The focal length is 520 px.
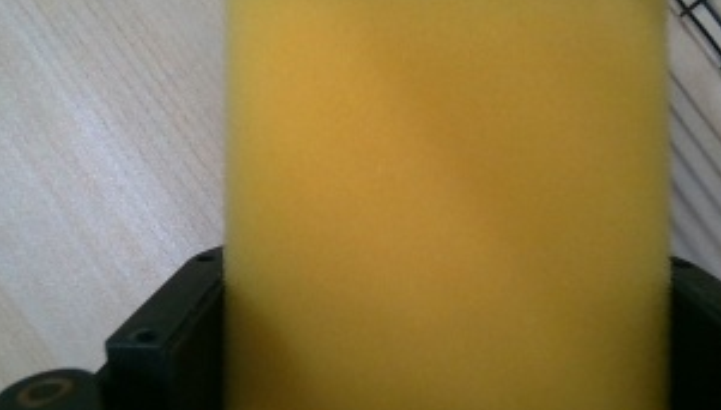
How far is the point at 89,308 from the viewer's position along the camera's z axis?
111mm

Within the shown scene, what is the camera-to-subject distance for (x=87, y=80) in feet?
0.379

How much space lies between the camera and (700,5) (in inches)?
4.32

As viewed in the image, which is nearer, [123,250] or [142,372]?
[142,372]

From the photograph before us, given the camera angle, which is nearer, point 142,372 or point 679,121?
point 142,372

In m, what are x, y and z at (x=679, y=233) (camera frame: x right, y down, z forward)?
(0.067, 0.006, 0.106)

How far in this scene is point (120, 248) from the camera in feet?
0.367

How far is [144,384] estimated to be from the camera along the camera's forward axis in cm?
6.4

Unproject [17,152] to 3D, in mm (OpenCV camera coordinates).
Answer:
(-73, -11, 115)

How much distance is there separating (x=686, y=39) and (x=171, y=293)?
0.113m

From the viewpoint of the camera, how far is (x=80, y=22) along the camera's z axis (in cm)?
11.7

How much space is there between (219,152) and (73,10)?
45 mm

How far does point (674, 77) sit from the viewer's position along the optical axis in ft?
0.357

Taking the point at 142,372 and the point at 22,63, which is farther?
the point at 22,63

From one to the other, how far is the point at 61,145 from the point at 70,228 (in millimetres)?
18

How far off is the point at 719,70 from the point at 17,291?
156 mm

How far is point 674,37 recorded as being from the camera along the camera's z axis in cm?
10.9
